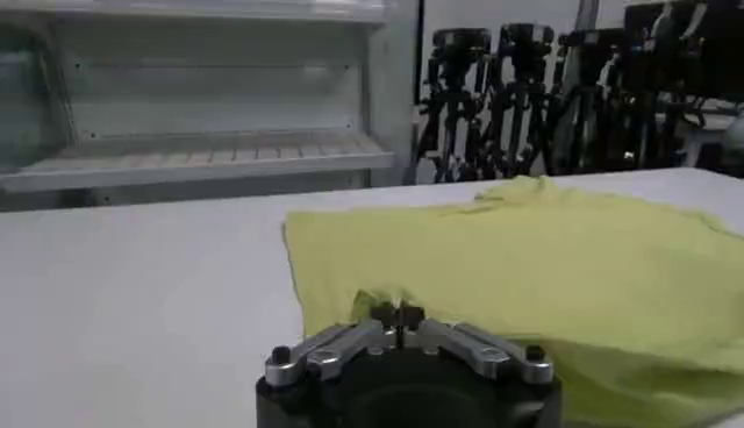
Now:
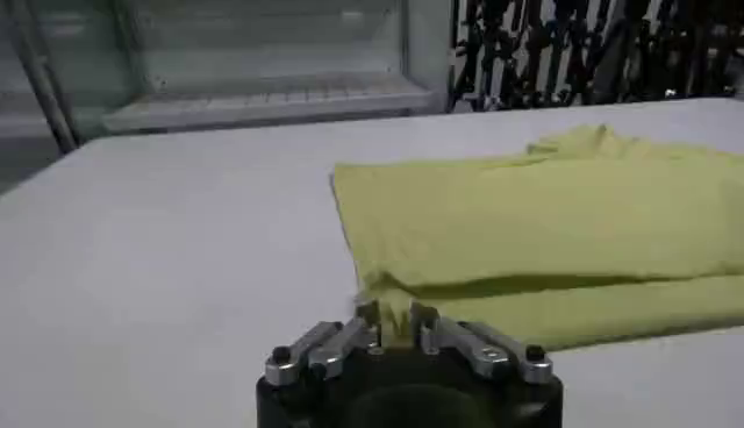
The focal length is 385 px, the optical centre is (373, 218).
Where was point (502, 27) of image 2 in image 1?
[464, 87]
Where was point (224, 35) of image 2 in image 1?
[169, 86]
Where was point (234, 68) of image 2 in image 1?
[178, 121]
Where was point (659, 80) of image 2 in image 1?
[615, 142]
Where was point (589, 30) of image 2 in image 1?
[547, 93]
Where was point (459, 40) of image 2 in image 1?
[422, 98]
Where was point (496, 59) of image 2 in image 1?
[460, 119]
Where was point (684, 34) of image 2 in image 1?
[633, 100]
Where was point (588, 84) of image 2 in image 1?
[549, 143]
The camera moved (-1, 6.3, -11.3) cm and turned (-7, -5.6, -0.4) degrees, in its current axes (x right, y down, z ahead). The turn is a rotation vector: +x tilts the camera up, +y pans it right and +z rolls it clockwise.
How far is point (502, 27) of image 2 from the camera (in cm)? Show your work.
In image 1: (464, 87)
Lens distortion: small
Corrected for the turn = (464, 87) rotated by (7, 5.6, 0.4) degrees = (512, 28)
Shift in x = 512 − 502 = 10 px
Pixels from centre = 512 − 373 = 139 px
Depth = (focal length × move right − pixels from centre × move ahead) / shift = (385 × (-1) − 139 × (-11.3)) / 10 = (-385 − (-1570.7)) / 10 = 1185.7 / 10 = 118.6 cm
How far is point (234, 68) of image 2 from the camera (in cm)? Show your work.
In image 1: (178, 121)
Lens distortion: small
Corrected for the turn = (178, 121) rotated by (7, 5.6, 0.4) degrees = (218, 73)
Shift in x = 218 − 234 = -16 px
Pixels from centre = 218 − 373 = -155 px
Depth = (focal length × move right − pixels from centre × move ahead) / shift = (385 × (-1) − (-155) × (-11.3)) / (-16) = (-385 − 1751.5) / (-16) = -2136.5 / (-16) = 133.5 cm
